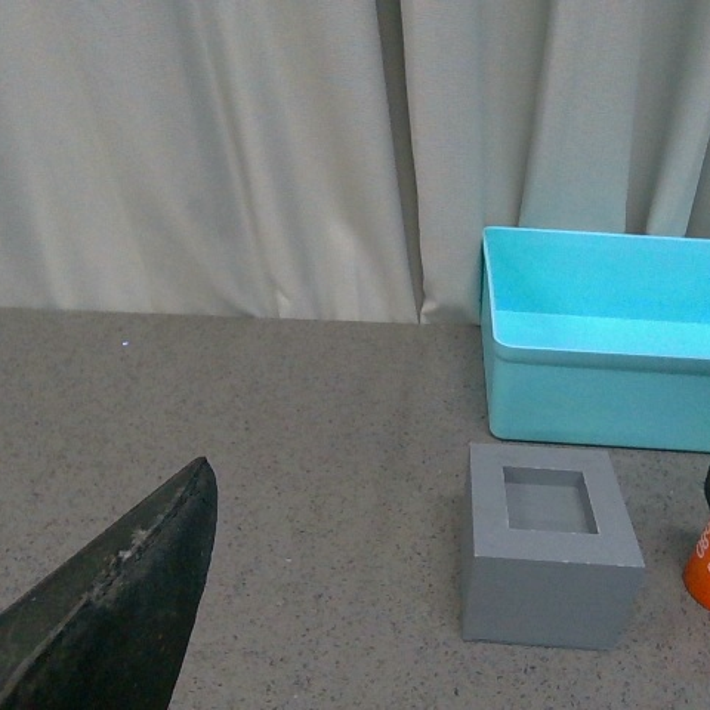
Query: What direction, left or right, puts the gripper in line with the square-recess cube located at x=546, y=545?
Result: Right
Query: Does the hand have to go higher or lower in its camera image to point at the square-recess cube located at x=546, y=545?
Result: Down
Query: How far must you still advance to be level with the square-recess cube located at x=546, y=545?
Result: 14.8 centimetres
